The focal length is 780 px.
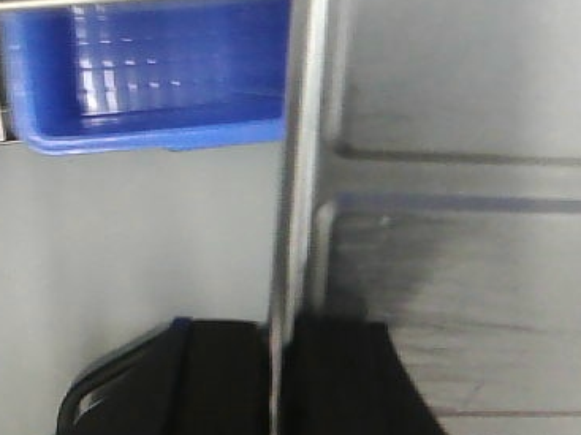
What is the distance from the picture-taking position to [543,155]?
12.8cm

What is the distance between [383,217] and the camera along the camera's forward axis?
0.127 metres

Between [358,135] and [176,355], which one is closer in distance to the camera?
[176,355]

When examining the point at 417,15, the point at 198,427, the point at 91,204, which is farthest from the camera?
the point at 91,204

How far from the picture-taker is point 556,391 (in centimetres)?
14.2

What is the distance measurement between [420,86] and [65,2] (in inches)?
5.11

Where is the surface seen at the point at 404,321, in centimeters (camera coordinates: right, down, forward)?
(1.9, 1.8, 13.3)

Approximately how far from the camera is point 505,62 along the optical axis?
0.122 meters

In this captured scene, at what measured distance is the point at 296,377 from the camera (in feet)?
0.318

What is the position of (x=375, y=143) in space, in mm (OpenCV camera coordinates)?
(13, -12, 123)

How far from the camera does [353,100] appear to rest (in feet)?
0.392

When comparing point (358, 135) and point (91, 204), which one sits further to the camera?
point (91, 204)

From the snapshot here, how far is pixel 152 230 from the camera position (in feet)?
3.133

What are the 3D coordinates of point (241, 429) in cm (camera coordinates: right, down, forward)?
(-0.5, 2.3, 8.6)

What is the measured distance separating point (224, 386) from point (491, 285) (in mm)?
59

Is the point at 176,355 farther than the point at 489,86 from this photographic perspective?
No

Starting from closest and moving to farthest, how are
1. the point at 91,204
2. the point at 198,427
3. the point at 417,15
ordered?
the point at 198,427
the point at 417,15
the point at 91,204

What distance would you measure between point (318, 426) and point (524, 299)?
0.065 metres

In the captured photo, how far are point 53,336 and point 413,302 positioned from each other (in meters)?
0.908

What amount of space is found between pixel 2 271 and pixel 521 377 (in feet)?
2.954

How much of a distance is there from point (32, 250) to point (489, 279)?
2.907ft

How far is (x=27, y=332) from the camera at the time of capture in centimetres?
96.7

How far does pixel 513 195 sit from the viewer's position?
129mm
